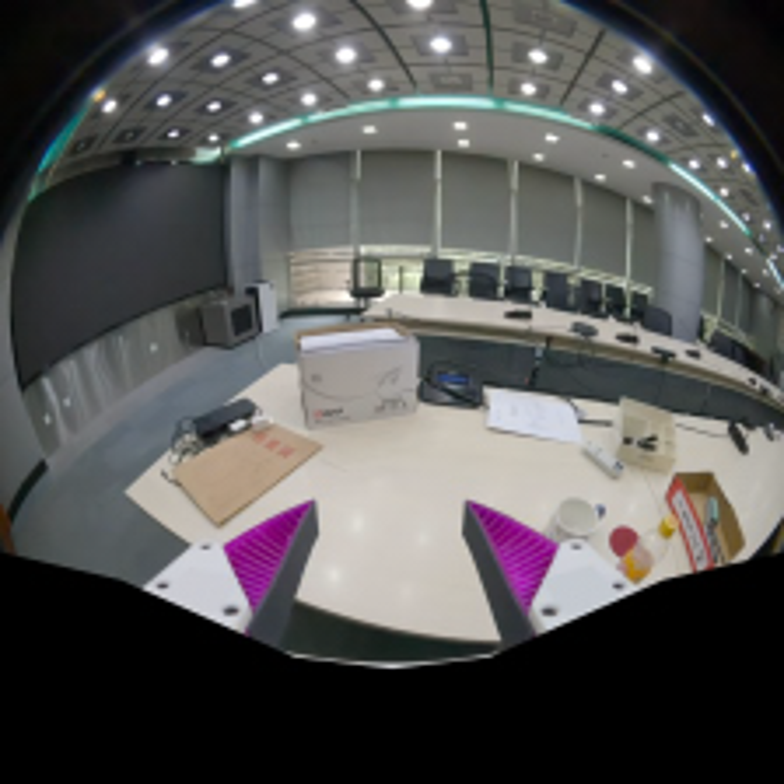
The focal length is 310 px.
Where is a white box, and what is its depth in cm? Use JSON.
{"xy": [358, 372], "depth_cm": 79.0}
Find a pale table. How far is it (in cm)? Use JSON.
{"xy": [386, 491], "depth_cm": 62.0}
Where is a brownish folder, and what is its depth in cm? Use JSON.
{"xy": [243, 467], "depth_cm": 65.7}
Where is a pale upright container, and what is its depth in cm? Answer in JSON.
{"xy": [642, 435], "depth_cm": 64.3}
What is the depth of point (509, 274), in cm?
454.1
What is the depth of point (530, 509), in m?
0.557
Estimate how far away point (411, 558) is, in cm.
47.1
